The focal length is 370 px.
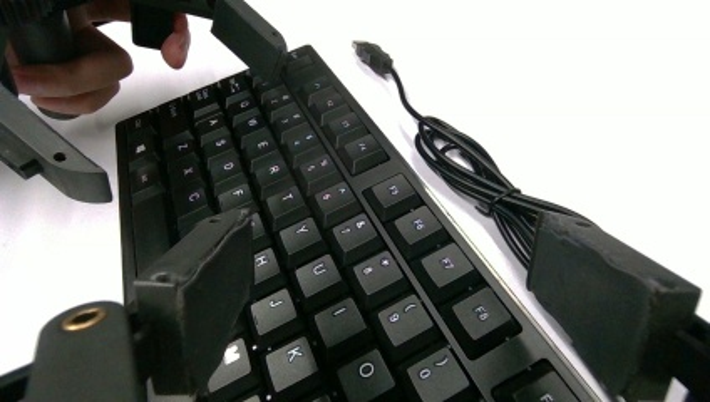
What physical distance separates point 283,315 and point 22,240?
16.3 centimetres

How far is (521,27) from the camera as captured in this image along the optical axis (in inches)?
9.65

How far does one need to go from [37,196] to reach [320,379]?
0.670ft

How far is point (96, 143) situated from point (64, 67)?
61 mm

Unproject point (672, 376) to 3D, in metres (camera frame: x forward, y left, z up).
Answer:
(0.064, -0.056, -0.031)

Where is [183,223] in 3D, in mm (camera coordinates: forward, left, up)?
(157, 74, -10)

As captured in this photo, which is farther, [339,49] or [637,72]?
[339,49]

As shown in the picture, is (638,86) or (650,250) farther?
(638,86)

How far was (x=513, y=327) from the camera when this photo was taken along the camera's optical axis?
111 millimetres

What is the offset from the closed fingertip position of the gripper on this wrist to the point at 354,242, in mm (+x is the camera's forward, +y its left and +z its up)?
(24, 9, -9)

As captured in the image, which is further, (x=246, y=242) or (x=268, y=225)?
(x=268, y=225)

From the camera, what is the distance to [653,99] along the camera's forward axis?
190 millimetres

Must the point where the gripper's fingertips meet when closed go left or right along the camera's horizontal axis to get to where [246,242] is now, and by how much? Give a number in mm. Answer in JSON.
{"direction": "left", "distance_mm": 35}

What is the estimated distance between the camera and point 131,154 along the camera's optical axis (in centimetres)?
19.2

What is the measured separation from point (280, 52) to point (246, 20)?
0.072ft

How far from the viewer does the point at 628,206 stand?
154mm

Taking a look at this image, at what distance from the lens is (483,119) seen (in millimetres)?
197

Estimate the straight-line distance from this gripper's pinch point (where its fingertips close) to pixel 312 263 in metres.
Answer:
0.036

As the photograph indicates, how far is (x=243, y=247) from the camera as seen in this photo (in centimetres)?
8.5

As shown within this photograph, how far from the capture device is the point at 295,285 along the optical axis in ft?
0.437

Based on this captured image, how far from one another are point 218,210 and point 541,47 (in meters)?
0.216

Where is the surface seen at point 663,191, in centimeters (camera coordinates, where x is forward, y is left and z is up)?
(15.6, -13.3, 0.4)

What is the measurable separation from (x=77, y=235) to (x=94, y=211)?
15 millimetres

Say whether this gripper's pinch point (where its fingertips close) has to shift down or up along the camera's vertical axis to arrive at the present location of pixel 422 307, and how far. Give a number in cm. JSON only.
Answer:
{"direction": "down", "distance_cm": 2.8}

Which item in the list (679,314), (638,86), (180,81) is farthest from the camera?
(180,81)

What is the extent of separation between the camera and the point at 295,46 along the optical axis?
268 mm

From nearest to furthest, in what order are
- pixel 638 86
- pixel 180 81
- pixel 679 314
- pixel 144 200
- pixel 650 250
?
pixel 679 314 → pixel 650 250 → pixel 144 200 → pixel 638 86 → pixel 180 81
